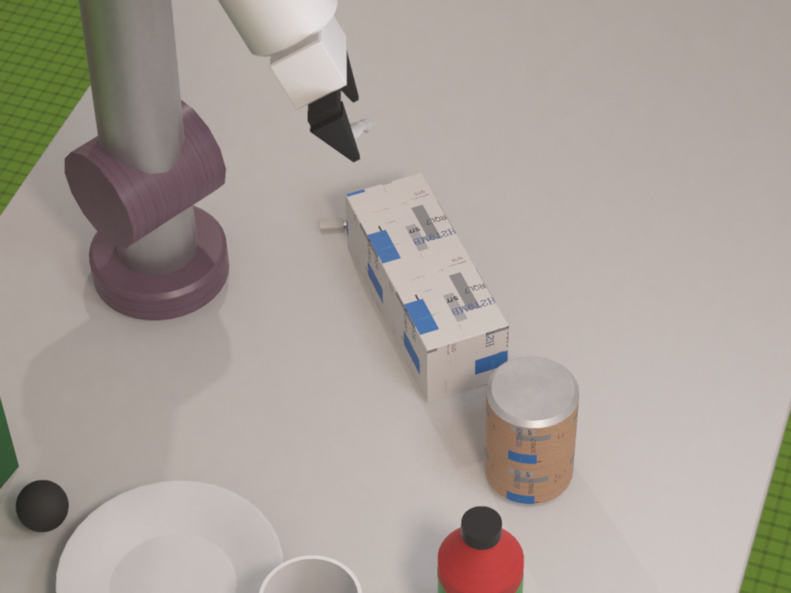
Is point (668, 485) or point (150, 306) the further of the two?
point (150, 306)

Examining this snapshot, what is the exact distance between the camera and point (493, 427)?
1538 millimetres

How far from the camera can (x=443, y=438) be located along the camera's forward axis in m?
1.638

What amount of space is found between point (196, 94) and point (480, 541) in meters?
0.719

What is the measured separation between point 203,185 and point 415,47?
1.304 ft

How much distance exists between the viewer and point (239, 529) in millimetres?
1562

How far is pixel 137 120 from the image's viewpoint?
5.183ft

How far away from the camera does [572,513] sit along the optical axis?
158.3 centimetres

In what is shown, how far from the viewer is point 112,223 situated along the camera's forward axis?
165.9 cm

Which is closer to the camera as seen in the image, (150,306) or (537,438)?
(537,438)

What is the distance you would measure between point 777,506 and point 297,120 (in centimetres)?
107.4

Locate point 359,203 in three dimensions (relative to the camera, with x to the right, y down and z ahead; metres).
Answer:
(-0.032, -0.084, 1.729)

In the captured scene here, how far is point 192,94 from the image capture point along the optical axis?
6.360ft

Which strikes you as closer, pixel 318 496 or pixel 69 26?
pixel 318 496

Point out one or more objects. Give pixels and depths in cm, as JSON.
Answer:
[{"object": "bottle", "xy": [480, 557], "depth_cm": 140.0}, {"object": "can", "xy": [531, 429], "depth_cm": 151.1}]

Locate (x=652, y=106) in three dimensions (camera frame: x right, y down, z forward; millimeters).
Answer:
(255, -189, 1914)

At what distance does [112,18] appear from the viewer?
58.88 inches

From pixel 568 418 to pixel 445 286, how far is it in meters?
0.199
